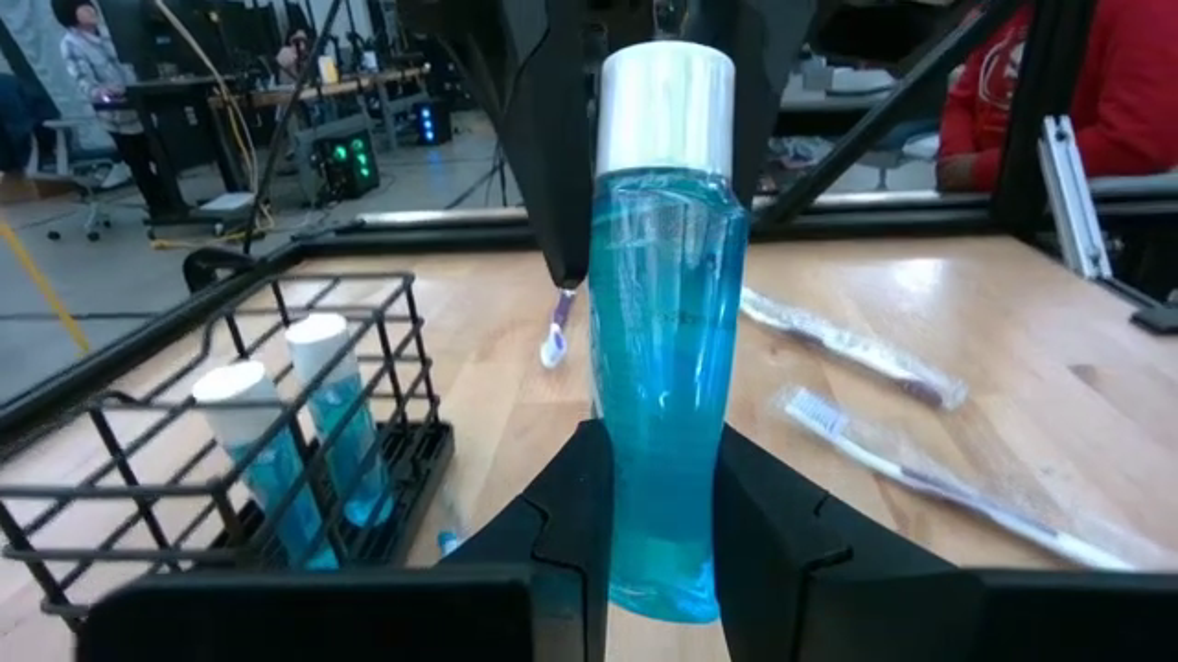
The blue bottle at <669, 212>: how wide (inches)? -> around 0.9 in
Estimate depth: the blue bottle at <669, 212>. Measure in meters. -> around 0.092 m
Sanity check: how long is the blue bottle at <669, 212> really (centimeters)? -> around 9.0 cm
